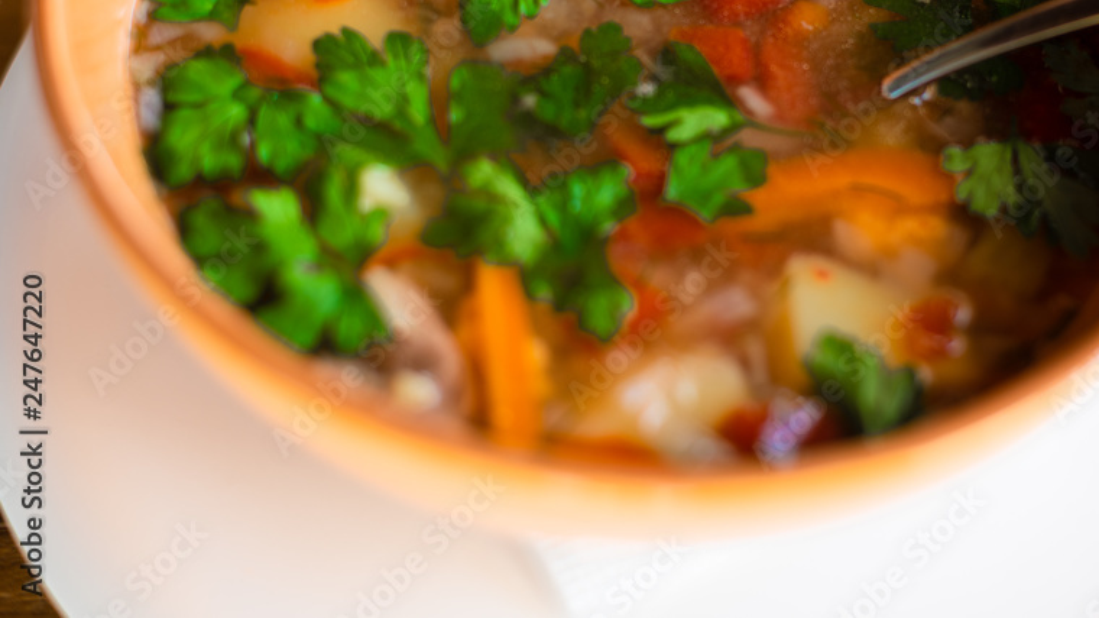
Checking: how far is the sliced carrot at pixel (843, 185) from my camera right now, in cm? Roughly 20.8 centimetres from the viewpoint.
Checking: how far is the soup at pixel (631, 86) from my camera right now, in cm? Roughly 20.9 centimetres from the viewpoint.
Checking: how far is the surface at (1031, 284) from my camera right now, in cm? Roughly 20.1 centimetres from the viewpoint.
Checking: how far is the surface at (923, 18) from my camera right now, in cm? Roughly 22.0 centimetres from the viewpoint.
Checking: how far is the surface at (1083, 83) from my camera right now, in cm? Roughly 21.4 centimetres from the viewpoint.
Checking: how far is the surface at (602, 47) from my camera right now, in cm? Roughly 21.1 centimetres from the viewpoint.
